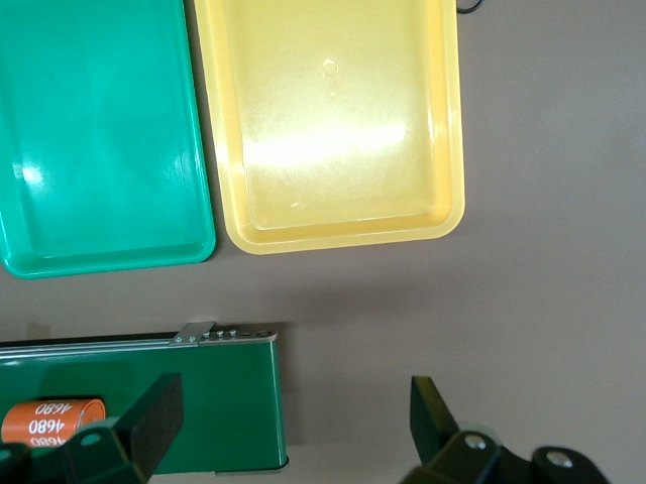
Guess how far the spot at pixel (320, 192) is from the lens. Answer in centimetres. 45.2 cm
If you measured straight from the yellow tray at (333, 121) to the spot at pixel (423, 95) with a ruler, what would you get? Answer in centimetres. 10.3 cm
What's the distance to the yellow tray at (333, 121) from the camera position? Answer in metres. 0.438 m
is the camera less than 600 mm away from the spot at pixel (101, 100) Yes
